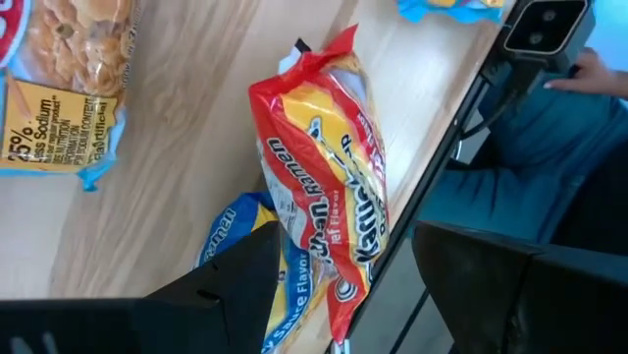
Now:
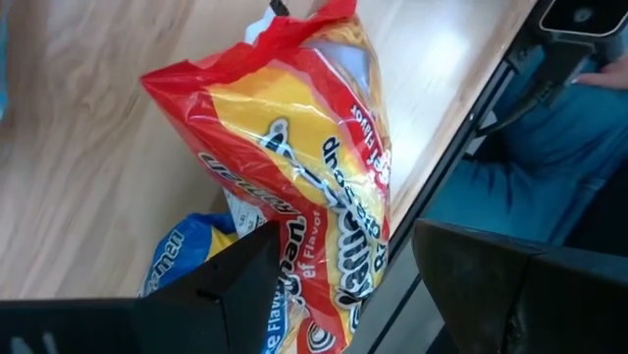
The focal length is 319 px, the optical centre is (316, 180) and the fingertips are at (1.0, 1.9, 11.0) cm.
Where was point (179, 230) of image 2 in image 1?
[232, 208]
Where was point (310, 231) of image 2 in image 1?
[332, 206]
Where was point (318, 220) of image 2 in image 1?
[337, 198]
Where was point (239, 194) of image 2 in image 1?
[282, 174]
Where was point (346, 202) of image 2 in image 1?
[360, 180]
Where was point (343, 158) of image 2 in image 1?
[354, 151]
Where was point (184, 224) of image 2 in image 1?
[238, 202]
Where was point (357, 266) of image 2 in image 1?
[369, 229]
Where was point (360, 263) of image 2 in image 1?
[371, 226]
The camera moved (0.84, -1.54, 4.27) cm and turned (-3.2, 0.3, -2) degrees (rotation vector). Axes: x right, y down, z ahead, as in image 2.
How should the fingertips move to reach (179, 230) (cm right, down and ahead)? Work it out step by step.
In image 1: (232, 208)
Lens distortion: small
Without the rotation = (232, 208) rotated by (3.2, -0.3, 2) degrees = (230, 187)
Parallax in x = 230 - 179 = 51 px
Pixels from centre = 230 - 316 = -86 px
Depth = (focal length * move right - pixels from centre * move ahead) / parallax = (319 * 0.84 - (-86) * 4.27) / 51 = (267.96 - (-367.22)) / 51 = 635.18 / 51 = 12.5 cm
Right of the camera = (x - centre x) * depth / focal length = (179 - 316) * 12.5 / 319 = -5.4 cm
Down from the camera = (y - centre y) * depth / focal length = (230 - 180) * 12.5 / 319 = 2.0 cm
Offset = (right, down, depth) - fingertips = (-5.4, 2.0, 12.5) - (1.0, 1.9, 11.0) = (-6.4, 0.1, 1.5) cm
Between the fingers? no
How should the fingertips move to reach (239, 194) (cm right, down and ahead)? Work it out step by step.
In image 1: (282, 174)
Lens distortion: small
Without the rotation = (282, 174) rotated by (3.2, -0.3, 2) degrees = (281, 155)
Parallax in x = 281 - 239 = 42 px
Pixels from centre = 281 - 316 = -35 px
Depth = (focal length * move right - pixels from centre * move ahead) / parallax = (319 * 0.84 - (-35) * 4.27) / 42 = (267.96 - (-149.45)) / 42 = 417.41 / 42 = 9.9 cm
Right of the camera = (x - centre x) * depth / focal length = (239 - 316) * 9.9 / 319 = -2.4 cm
Down from the camera = (y - centre y) * depth / focal length = (194 - 180) * 9.9 / 319 = 0.4 cm
Offset = (right, down, depth) - fingertips = (-2.4, 0.4, 9.9) - (1.0, 1.9, 11.0) = (-3.4, -1.5, -1.1) cm
Between the fingers? maybe
